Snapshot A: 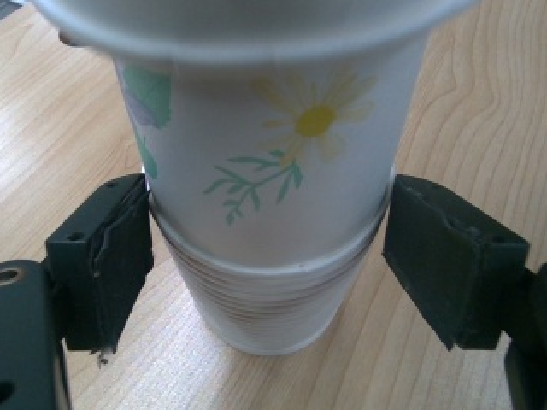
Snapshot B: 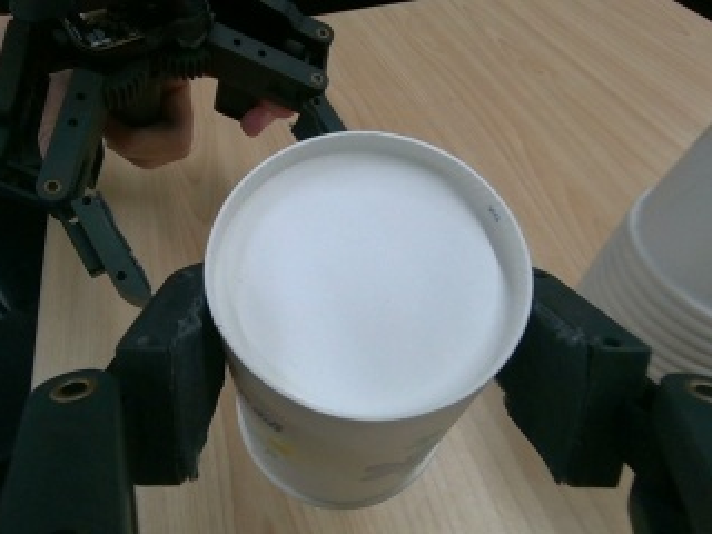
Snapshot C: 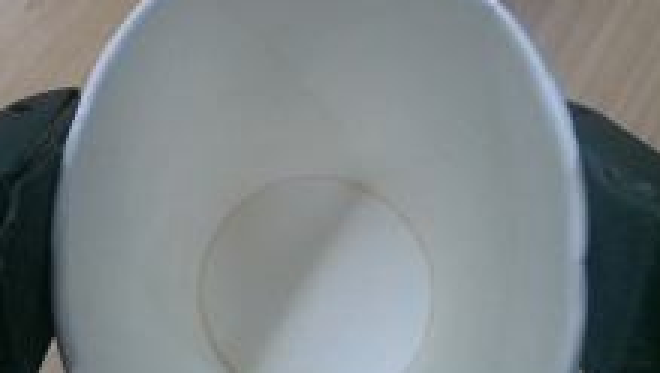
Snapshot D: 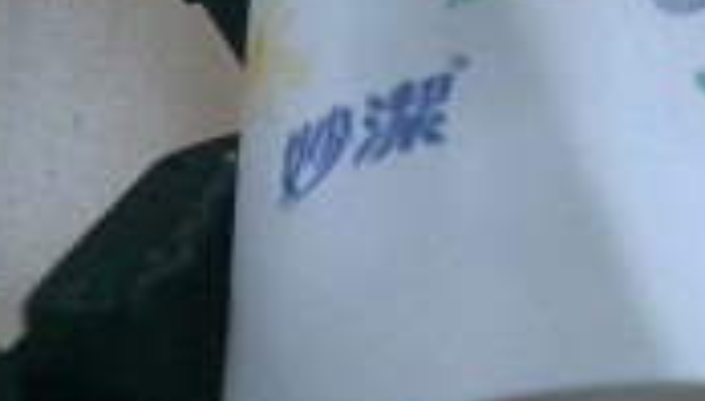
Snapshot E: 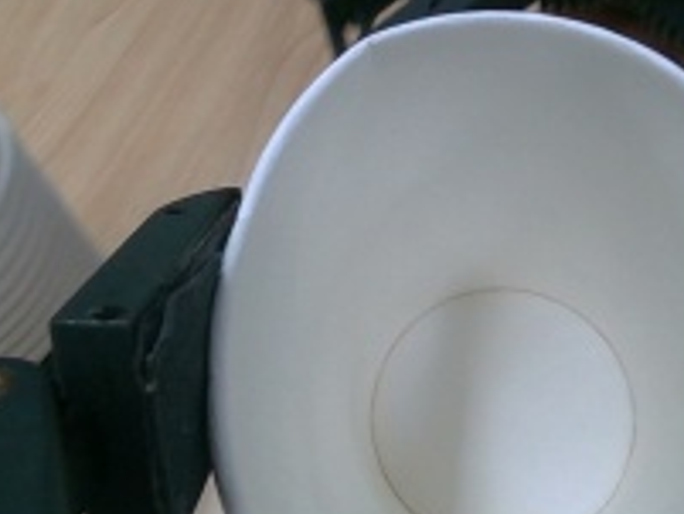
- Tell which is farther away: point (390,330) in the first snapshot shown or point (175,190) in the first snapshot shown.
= point (390,330) in the first snapshot shown
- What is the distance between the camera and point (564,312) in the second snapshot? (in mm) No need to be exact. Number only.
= 83
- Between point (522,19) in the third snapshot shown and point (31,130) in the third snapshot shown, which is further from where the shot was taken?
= point (522,19) in the third snapshot shown
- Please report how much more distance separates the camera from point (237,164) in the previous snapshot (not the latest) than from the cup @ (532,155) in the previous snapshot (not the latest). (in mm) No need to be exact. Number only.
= 28
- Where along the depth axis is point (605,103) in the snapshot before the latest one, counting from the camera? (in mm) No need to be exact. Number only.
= 59
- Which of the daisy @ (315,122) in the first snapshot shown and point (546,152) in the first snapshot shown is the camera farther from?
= point (546,152) in the first snapshot shown
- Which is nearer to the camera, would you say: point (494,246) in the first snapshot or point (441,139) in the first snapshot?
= point (494,246) in the first snapshot
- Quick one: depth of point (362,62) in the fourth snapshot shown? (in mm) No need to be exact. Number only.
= 66
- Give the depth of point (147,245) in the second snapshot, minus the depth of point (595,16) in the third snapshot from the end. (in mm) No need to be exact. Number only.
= 56
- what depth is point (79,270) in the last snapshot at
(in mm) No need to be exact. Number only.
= 219
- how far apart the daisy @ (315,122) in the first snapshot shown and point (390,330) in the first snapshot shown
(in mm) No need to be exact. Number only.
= 152
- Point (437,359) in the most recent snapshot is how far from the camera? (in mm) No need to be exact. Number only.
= 113
